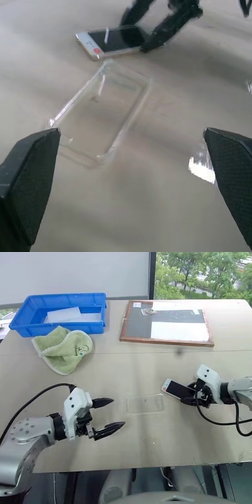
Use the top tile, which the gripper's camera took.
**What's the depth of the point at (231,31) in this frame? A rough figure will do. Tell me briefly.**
Approximately 37 cm.

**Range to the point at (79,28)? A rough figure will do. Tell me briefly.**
About 28 cm from the camera.

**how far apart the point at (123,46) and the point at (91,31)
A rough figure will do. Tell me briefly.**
~5 cm

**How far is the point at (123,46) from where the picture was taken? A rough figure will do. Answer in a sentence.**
It's 27 cm away.

